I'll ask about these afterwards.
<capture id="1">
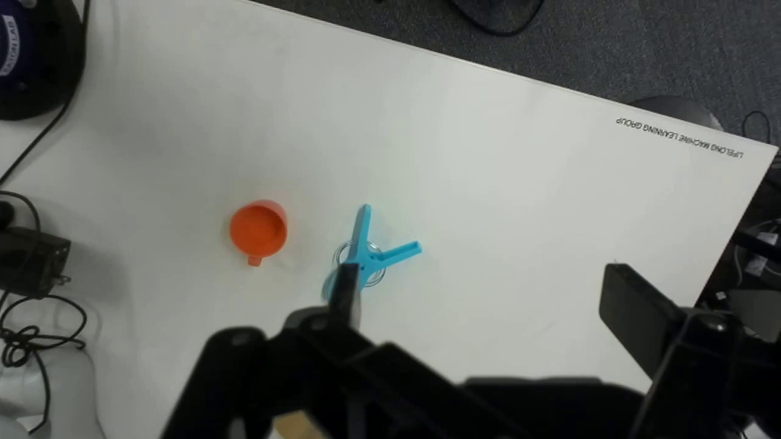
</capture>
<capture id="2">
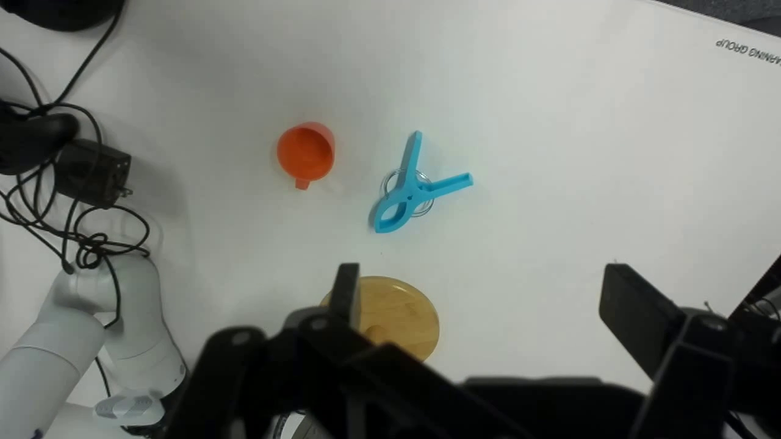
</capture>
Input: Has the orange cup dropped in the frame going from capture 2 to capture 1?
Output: yes
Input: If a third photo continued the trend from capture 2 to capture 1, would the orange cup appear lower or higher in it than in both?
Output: lower
